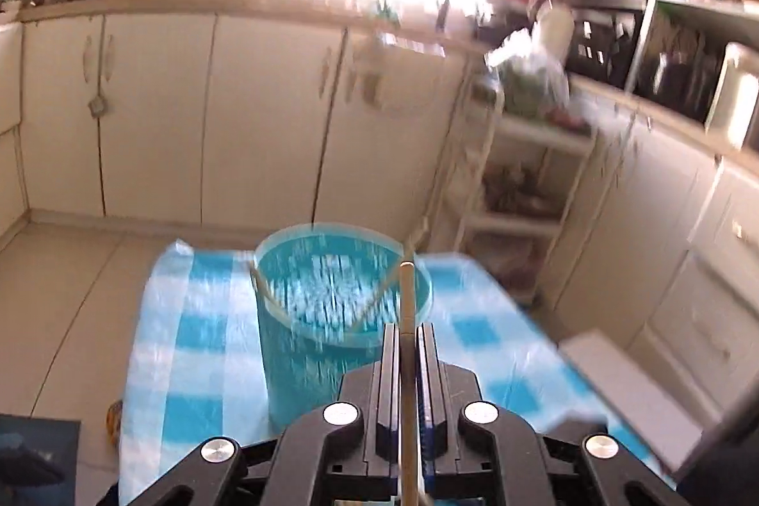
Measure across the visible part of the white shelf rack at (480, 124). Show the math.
True size ≈ 43.1 cm
Edges: (443, 158), (572, 203)
Size in pixels = √((572 - 443)² + (203 - 158)²) = 137 px
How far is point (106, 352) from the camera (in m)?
0.730
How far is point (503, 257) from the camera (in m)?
1.239
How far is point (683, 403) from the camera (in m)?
0.667
